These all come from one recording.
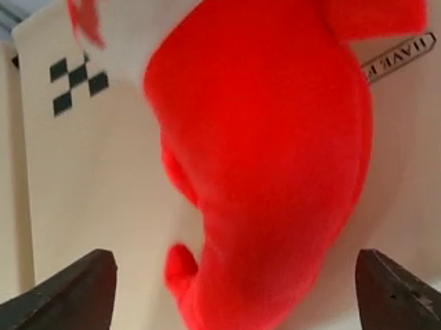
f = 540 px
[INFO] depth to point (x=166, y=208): 23.2 centimetres.
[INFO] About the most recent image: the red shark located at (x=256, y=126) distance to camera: 15.1 centimetres.
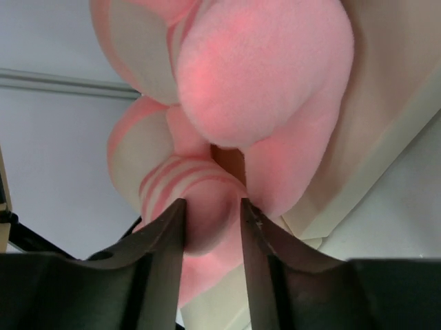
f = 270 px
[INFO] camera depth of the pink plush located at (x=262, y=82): 9.0 centimetres.
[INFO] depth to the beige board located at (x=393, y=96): 10.5 centimetres.
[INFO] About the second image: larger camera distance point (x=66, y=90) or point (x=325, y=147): Point (x=66, y=90).
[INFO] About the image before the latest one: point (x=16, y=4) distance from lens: 77.0 centimetres.
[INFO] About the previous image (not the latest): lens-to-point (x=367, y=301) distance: 13.3 centimetres.
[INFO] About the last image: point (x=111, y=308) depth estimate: 5.2 centimetres.
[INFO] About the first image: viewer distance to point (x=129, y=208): 24.3 centimetres.
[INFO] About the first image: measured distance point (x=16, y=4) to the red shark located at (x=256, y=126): 71.7 centimetres.
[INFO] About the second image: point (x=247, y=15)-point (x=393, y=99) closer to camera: Point (x=247, y=15).
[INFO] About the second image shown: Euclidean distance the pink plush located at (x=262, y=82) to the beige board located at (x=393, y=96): 5.6 centimetres.
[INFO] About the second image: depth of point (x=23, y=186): 52.6 centimetres.
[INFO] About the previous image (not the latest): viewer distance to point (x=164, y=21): 15.4 centimetres.
